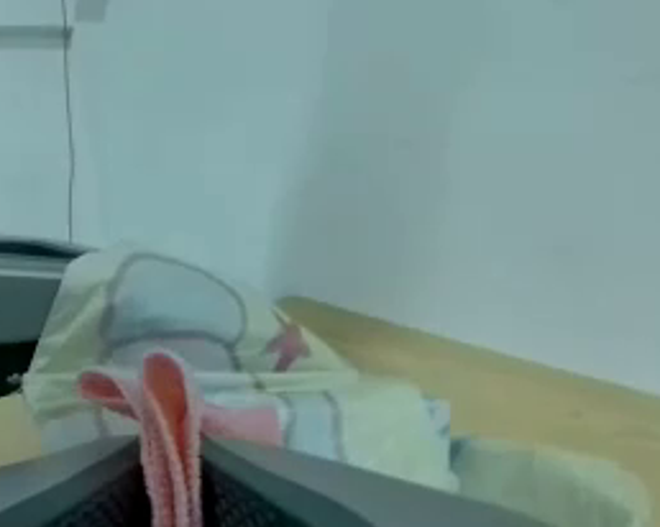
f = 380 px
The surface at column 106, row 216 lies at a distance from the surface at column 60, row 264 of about 1181 mm.
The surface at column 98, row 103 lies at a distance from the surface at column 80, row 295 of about 1177 mm.
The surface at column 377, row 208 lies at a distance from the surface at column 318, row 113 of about 173 mm.
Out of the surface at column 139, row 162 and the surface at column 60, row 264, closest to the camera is the surface at column 60, row 264.
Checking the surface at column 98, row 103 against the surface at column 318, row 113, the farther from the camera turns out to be the surface at column 98, row 103.
